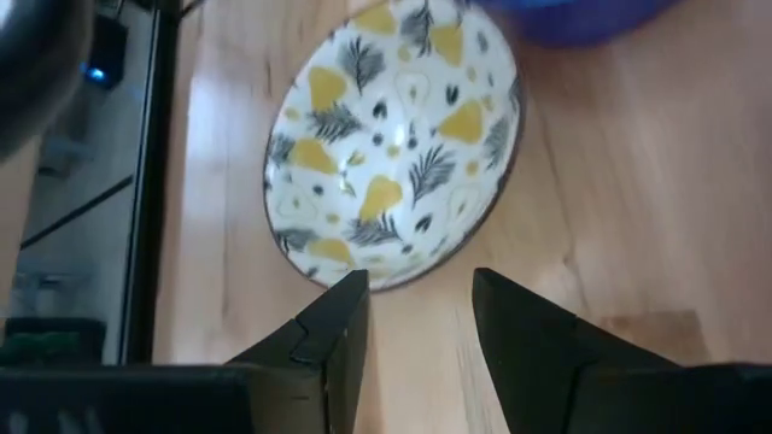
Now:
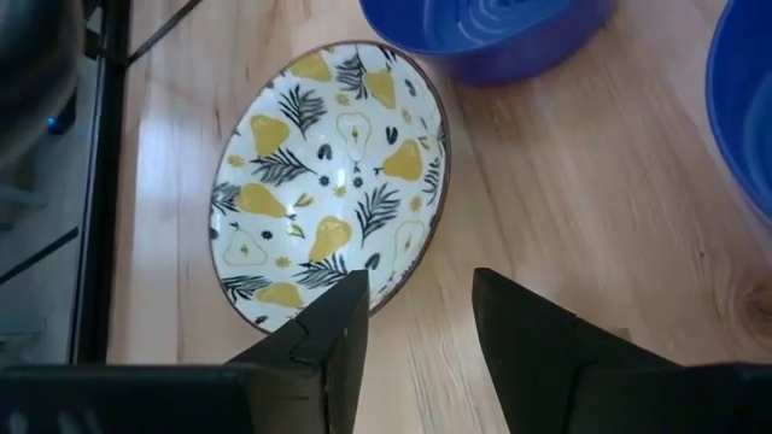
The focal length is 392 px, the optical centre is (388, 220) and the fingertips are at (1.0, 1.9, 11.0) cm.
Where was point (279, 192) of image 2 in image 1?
[332, 148]
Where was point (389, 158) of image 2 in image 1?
[447, 119]
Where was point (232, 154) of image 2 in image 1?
[289, 107]
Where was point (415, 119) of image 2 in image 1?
[481, 78]
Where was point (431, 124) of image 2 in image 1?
[500, 83]
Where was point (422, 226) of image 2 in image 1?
[478, 190]
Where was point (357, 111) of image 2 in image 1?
[418, 68]
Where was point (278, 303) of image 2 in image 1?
[328, 257]
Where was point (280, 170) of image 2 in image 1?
[335, 126]
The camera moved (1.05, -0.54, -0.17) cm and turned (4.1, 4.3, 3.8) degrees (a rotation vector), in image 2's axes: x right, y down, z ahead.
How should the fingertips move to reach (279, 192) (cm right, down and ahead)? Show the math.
Same point in image 1: (332, 148)
Lens distortion: small
Without the rotation = (332, 148) rotated by (-4.1, -4.3, -3.8) degrees = (299, 181)
Disparity in x = 299 − 279 = 20 px
Pixels from centre = 299 − 388 = -89 px
Depth = (focal length × move right − pixels from centre × move ahead) ÷ disparity = (392 × 1.05 − (-89) × (-0.17)) ÷ 20 = (411.6 − 15.13) ÷ 20 = 396.47 ÷ 20 = 19.8 cm
Right of the camera = (x − centre x) × depth ÷ focal length = (279 − 388) × 19.8 ÷ 392 = -5.5 cm
Down from the camera = (y − centre y) × depth ÷ focal length = (192 − 220) × 19.8 ÷ 392 = -1.4 cm
From the fingertips = (right, down, depth) − fingertips = (-5.5, -1.4, 19.8) − (1.0, 1.9, 11.0) = (-6.5, -3.3, 8.8) cm
Between the fingers? no
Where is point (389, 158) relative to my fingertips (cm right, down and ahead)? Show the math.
Same point in image 1: (447, 119)
Lens distortion: small
Without the rotation = (447, 119) rotated by (-4.1, -4.3, -3.8) degrees = (411, 146)
Disparity in x = 411 − 389 = 22 px
Pixels from centre = 411 − 388 = 23 px
Depth = (focal length × move right − pixels from centre × move ahead) ÷ disparity = (392 × 1.05 − 23 × (-0.17)) ÷ 22 = (411.6 − (-3.91)) ÷ 22 = 415.51 ÷ 22 = 18.9 cm
Right of the camera = (x − centre x) × depth ÷ focal length = (389 − 388) × 18.9 ÷ 392 = 0.0 cm
Down from the camera = (y − centre y) × depth ÷ focal length = (158 − 220) × 18.9 ÷ 392 = -3.0 cm
From the fingertips = (right, down, depth) − fingertips = (0.0, -3.0, 18.9) − (1.0, 1.9, 11.0) = (-1.0, -4.9, 7.9) cm
Between the fingers? no
